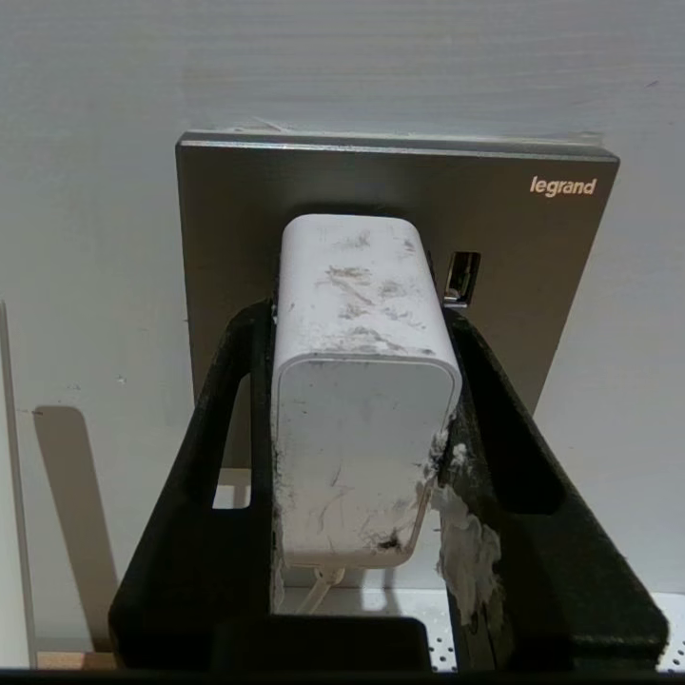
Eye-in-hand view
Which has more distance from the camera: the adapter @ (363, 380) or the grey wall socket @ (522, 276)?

the grey wall socket

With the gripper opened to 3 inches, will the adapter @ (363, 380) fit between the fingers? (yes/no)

yes

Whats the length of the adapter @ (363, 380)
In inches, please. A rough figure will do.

3 inches

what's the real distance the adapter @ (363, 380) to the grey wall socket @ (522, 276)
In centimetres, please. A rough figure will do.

6 centimetres

